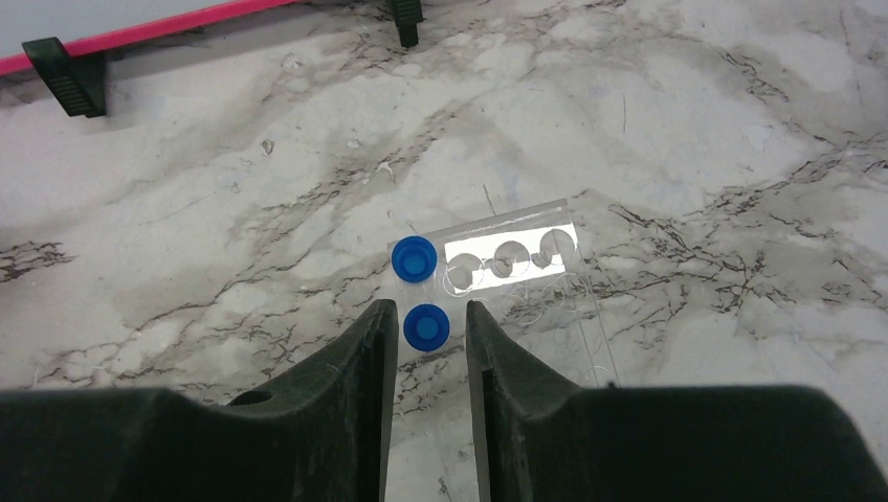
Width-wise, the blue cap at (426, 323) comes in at 0.013 metres.
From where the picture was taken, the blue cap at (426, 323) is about 0.125 metres away.
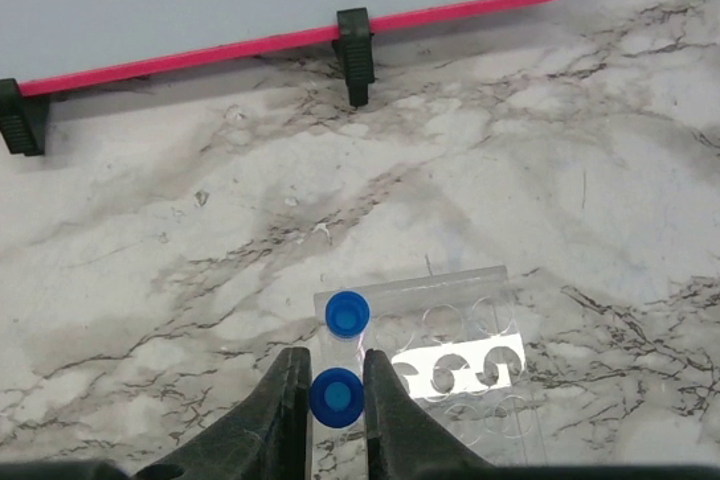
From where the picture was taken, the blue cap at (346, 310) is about 0.155 metres away.
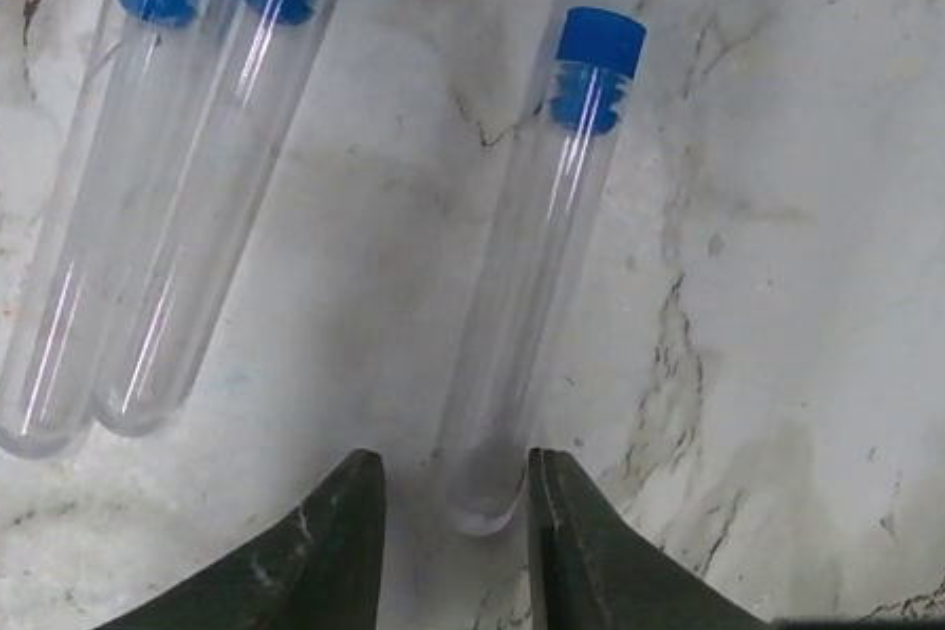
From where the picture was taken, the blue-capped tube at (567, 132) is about 0.149 metres away.
